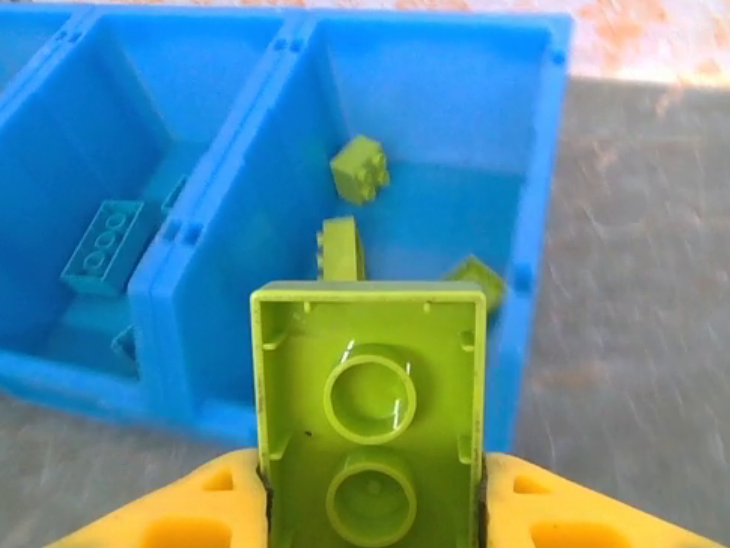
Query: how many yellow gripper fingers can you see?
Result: Two yellow fingers are visible.
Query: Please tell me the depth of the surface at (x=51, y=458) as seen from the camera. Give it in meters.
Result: 0.335 meters.
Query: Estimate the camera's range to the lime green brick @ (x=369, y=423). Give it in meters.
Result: 0.088 meters.
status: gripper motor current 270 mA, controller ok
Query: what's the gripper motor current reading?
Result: The gripper motor current is 270 mA.
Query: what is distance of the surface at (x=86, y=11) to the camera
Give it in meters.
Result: 0.387 meters.
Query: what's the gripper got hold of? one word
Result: Brick
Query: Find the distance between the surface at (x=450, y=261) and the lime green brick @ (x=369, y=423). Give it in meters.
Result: 0.280 meters.
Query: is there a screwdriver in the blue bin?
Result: No, no screwdriver there.
